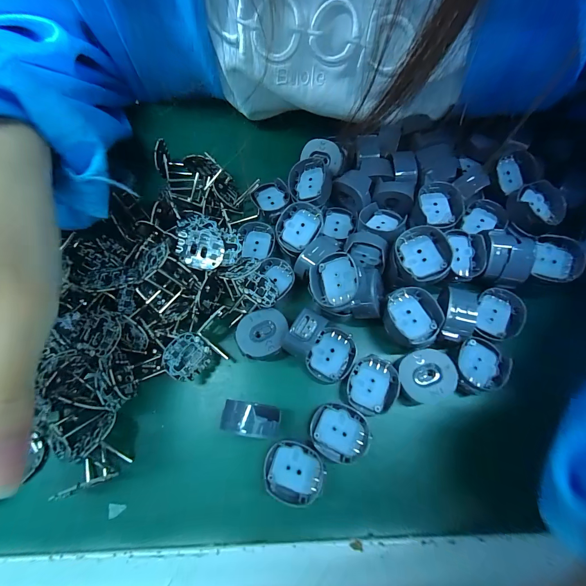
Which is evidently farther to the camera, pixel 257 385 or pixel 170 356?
pixel 257 385

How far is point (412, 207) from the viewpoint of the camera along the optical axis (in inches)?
6.97

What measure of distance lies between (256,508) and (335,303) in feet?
0.358

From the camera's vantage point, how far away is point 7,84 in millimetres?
111

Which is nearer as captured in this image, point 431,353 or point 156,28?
point 431,353

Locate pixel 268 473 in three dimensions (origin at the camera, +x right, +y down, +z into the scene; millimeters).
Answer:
(-12, 86, 139)

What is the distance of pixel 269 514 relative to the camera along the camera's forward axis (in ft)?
0.467

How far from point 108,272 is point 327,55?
0.175m

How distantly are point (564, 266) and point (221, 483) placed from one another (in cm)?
21.7

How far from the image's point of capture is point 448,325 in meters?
0.146

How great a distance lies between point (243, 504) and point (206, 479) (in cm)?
2.3

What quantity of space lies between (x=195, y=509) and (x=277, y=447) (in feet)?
0.176

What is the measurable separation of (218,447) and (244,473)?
20 millimetres

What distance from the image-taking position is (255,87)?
0.186m

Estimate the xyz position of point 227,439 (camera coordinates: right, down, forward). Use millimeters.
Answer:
(-36, 81, 161)

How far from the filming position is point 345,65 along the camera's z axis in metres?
0.172

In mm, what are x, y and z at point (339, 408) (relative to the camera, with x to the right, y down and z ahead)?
(24, 59, 147)

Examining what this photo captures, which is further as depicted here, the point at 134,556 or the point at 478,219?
the point at 478,219

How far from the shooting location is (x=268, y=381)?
16.9cm

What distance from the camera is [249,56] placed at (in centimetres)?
16.5

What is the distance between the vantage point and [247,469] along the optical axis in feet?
0.506
